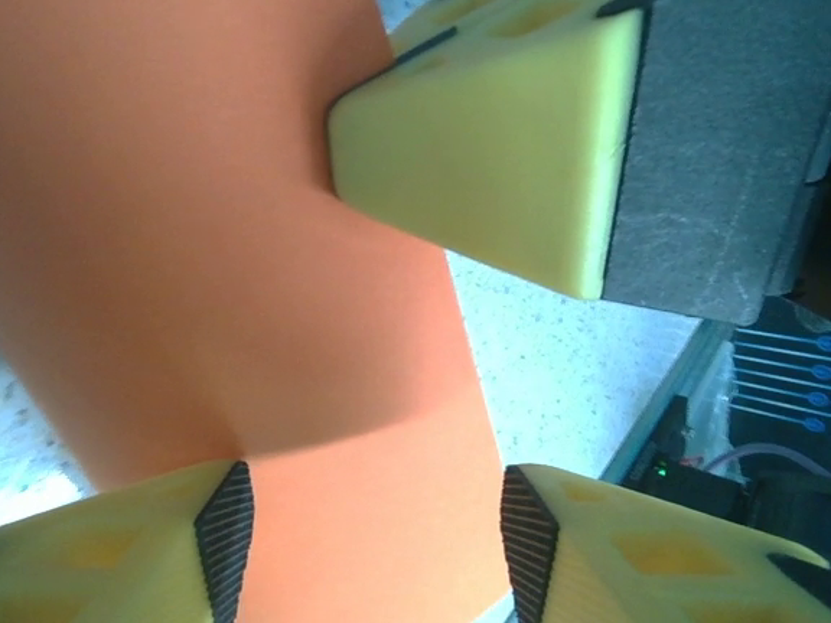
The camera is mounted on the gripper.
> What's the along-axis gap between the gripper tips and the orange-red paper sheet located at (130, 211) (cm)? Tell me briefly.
Something like 0.6cm.
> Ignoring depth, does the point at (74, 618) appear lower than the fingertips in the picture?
Yep.
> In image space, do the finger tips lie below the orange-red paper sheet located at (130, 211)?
Yep.
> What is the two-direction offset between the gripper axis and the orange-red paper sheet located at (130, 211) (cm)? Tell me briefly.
The gripper should go 3.5cm left and 4.6cm up.
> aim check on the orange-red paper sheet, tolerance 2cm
nope
